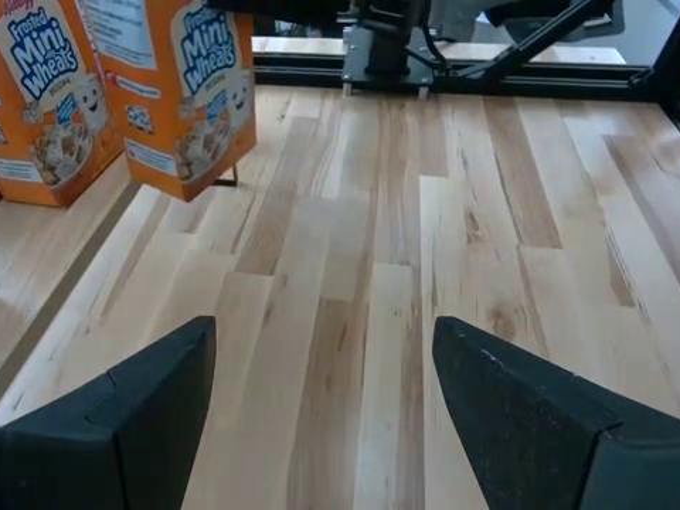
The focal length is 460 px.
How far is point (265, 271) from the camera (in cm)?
42.8
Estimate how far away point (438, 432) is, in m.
0.317
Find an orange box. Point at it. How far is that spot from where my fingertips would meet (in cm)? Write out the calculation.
Where the fingertips would meet: pixel (331, 339), depth ≈ 11.0 cm
Orange box: pixel (174, 44), depth ≈ 20.6 cm
Ahead = object depth - fingertip depth = 20.6 - 11.0 = 9.6 cm
Right of the fingertips ≈ -6.2 cm
Down from the fingertips ≈ -11.6 cm
Distance = √(ahead² + right² + down²) = √(9.6² + (-6.2)² + (-11.6)²) = 16.3 cm
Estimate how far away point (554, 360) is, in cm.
35.2
